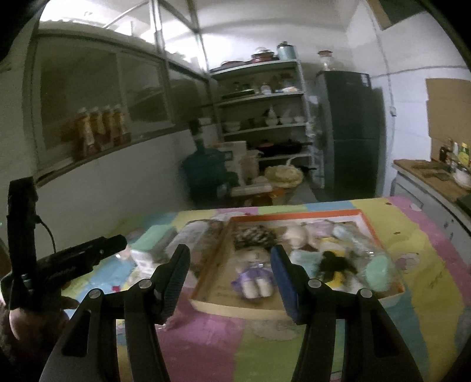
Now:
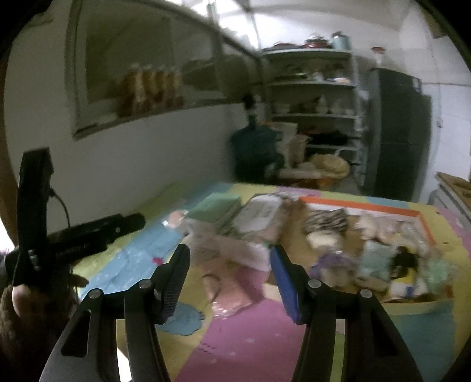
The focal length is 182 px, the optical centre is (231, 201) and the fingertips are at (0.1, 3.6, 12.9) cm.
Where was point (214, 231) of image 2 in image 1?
[152, 259]
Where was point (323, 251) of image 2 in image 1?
[244, 267]
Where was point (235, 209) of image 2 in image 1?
[170, 238]
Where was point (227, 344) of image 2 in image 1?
[168, 351]
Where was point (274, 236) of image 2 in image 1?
[199, 258]
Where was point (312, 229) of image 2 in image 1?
[237, 247]
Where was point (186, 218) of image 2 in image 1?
[132, 250]
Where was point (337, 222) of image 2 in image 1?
[257, 238]
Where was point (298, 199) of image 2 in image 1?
[229, 220]
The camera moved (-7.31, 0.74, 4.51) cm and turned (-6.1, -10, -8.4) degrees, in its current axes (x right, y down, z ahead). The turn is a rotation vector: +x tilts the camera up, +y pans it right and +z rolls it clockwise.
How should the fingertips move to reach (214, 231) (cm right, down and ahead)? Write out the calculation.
Match in image 1: (152, 259)
Lens distortion: too large to triangulate
Depth: about 27.3 cm
Right of the camera = (x - centre x) * depth / focal length = (214 - 231) * 27.3 / 182 = -2.6 cm
Down from the camera = (y - centre y) * depth / focal length = (231 - 201) * 27.3 / 182 = 4.5 cm
From the fingertips = (right, down, depth) - fingertips = (-2.6, 4.5, 27.3) - (0.1, 3.6, 12.9) = (-2.7, 0.9, 14.4) cm
Between the fingers? no
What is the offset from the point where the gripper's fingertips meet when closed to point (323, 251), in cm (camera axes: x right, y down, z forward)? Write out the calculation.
Match in image 1: (244, 267)
Lens distortion: too large to triangulate
Depth: about 21.9 cm
Right of the camera: about 12.5 cm
Down from the camera: about 6.9 cm
From the fingertips = (right, down, depth) - fingertips = (12.5, 6.9, 21.9) - (0.1, 3.6, 12.9) = (12.4, 3.3, 9.0) cm
Between the fingers? no
